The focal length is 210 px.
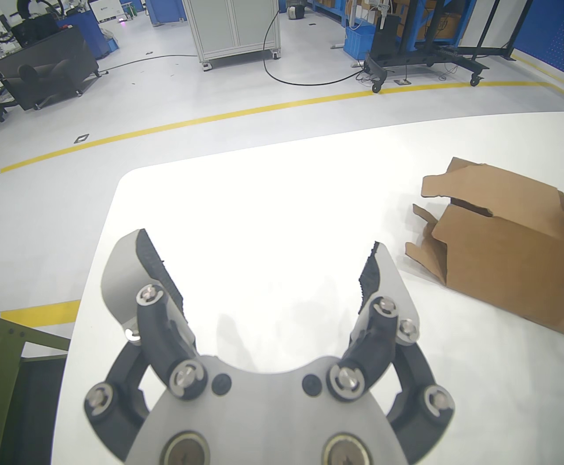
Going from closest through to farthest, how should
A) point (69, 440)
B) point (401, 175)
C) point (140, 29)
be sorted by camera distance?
point (69, 440), point (401, 175), point (140, 29)

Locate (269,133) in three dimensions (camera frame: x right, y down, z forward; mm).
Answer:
(2, -753, 1548)

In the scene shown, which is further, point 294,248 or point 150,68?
point 150,68

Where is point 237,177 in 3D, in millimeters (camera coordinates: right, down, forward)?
(-51, -90, 332)

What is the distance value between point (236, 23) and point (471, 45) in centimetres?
265.3

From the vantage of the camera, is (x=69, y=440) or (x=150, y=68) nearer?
(x=69, y=440)

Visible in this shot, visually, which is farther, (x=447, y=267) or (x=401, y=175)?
(x=401, y=175)

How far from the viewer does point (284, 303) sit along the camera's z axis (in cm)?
22.1

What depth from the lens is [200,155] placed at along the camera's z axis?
4.902 feet

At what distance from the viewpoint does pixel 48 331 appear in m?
0.890

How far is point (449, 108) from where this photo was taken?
151.4cm

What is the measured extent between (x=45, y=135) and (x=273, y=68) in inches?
102.54

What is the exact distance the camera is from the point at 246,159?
35.4 centimetres

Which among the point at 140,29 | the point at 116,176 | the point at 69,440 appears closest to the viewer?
the point at 69,440

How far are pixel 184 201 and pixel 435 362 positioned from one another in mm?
347

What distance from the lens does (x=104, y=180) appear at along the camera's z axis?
1.466 meters

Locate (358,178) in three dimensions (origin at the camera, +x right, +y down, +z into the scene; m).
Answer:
(0.133, -0.084, 0.311)

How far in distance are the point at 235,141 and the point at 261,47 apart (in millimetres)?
1736

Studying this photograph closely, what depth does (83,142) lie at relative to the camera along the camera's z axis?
183.4 cm

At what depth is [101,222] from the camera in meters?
1.244

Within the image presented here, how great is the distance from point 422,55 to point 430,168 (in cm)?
239.8

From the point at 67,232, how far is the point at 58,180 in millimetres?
662

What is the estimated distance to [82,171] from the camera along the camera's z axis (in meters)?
1.572
